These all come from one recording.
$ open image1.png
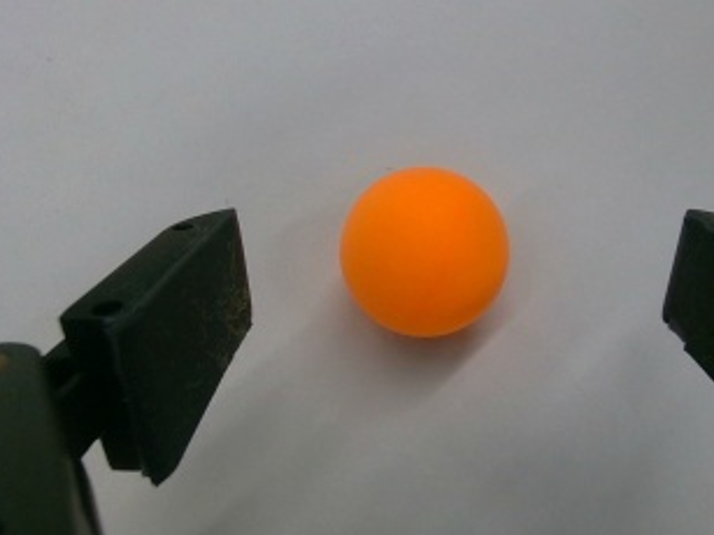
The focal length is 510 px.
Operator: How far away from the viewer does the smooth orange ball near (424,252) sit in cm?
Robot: 10.6
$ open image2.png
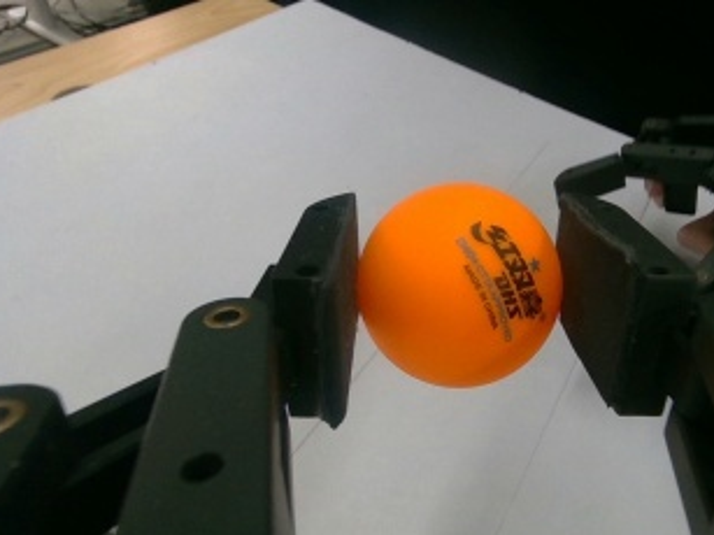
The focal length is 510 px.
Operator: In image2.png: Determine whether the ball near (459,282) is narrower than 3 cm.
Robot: No
